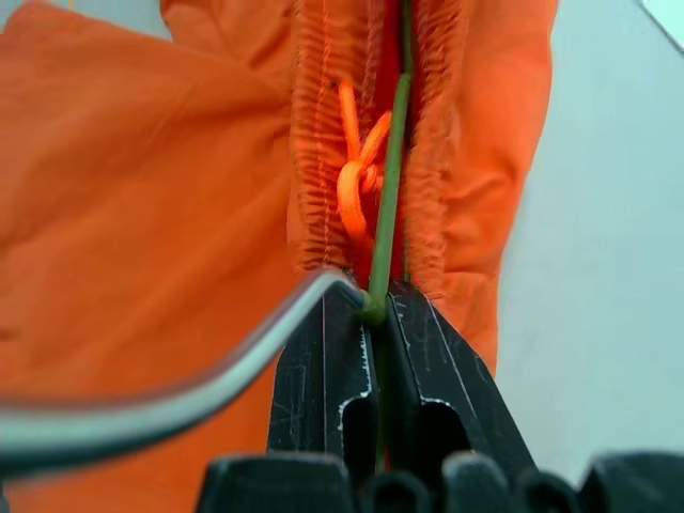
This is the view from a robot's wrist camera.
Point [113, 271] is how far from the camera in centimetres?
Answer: about 18.5 cm
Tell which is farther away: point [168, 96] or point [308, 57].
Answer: point [168, 96]
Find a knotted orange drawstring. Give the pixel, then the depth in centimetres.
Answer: [355, 182], 10.0 cm
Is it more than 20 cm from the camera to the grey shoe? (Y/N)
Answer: not in this picture
